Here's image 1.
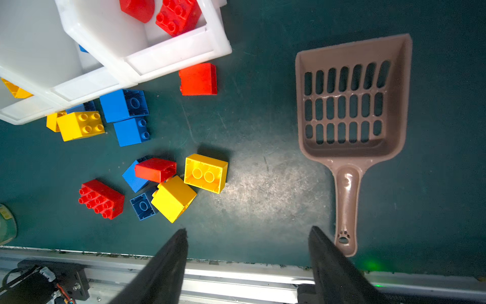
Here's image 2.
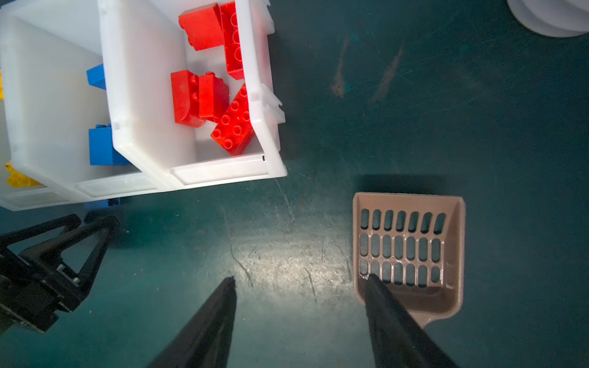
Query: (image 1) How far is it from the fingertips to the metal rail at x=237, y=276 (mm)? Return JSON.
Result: {"estimate_mm": 198}
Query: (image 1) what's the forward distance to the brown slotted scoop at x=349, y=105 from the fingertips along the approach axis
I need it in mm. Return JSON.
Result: {"estimate_mm": 107}
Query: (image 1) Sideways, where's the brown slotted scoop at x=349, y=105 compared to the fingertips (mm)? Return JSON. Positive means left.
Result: {"left_mm": -109}
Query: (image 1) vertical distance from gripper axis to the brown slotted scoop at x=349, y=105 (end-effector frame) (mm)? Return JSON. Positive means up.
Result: {"up_mm": 39}
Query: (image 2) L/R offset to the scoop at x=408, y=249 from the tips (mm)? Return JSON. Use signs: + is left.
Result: {"left_mm": -111}
